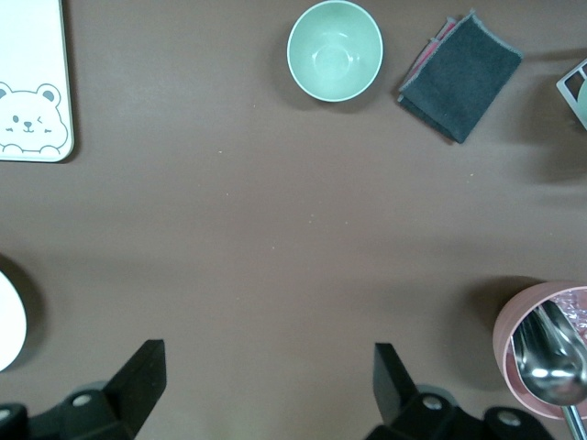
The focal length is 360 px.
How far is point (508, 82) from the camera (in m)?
0.49
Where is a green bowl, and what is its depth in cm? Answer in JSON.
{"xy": [335, 45], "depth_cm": 48.5}
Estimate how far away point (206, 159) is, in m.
0.53
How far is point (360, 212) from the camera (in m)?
0.54
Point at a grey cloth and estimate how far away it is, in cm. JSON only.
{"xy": [457, 82], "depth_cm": 48.4}
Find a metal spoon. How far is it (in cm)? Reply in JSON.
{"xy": [548, 348], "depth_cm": 50.1}
